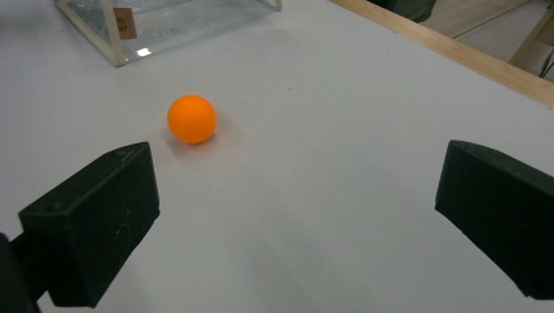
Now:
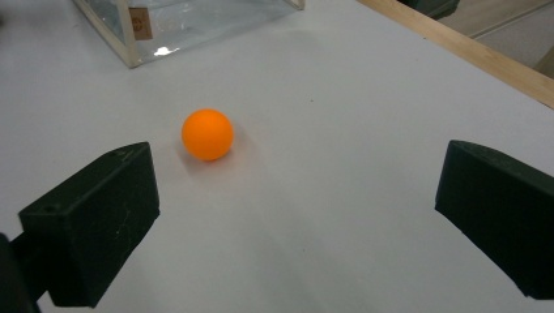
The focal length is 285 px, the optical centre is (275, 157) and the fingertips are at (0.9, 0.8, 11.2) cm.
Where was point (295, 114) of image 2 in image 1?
[276, 102]
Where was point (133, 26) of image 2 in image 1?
[118, 26]
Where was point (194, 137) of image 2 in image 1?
[179, 122]
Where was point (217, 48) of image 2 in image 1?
[200, 46]
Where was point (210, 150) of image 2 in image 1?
[195, 134]
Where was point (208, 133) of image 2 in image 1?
[192, 117]
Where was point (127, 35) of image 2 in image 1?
[112, 34]
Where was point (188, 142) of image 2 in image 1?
[174, 127]
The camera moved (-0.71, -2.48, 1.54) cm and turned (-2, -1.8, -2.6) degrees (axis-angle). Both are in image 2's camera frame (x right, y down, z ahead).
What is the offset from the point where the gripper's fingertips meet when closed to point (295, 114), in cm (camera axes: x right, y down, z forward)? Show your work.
Same point in image 1: (276, 102)
Lens distortion: small
With the camera's turn undone = (276, 102) rotated by (2, 1.8, 2.6) degrees = (288, 92)
Parallax in y = 92 - 114 = -22 px
Pixels from centre = 92 - 157 = -65 px
Depth = (focal length × move down - pixels from centre × move ahead) / parallax = (285 × (-2.48) - (-65) × 1.54) / (-22) = (-706.8 - (-100.1)) / (-22) = -606.7 / (-22) = 27.6 cm
Right of the camera = (x - centre x) × depth / focal length = (295 - 275) × 27.6 / 285 = 1.9 cm
Down from the camera = (y - centre y) × depth / focal length = (114 - 157) × 27.6 / 285 = -4.2 cm
Offset = (right, down, depth) - fingertips = (1.9, -4.2, 27.6) - (0.9, 0.8, 11.2) = (1.0, -5.0, 16.4) cm
Between the fingers? no
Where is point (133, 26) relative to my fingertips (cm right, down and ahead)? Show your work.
Same point in image 1: (118, 26)
Lens distortion: small
With the camera's turn undone = (118, 26) rotated by (2, 1.8, 2.6) degrees = (133, 9)
Parallax in y = 9 - 26 = -17 px
Pixels from centre = 9 - 157 = -148 px
Depth = (focal length × move down - pixels from centre × move ahead) / parallax = (285 × (-2.48) - (-148) × 1.54) / (-17) = (-706.8 - (-227.92)) / (-17) = -478.88 / (-17) = 28.2 cm
Right of the camera ≈ -14.2 cm
Down from the camera ≈ -13.1 cm
Offset = (right, down, depth) - fingertips = (-14.2, -13.1, 28.2) - (0.9, 0.8, 11.2) = (-15.1, -13.9, 17.0) cm
Between the fingers? no
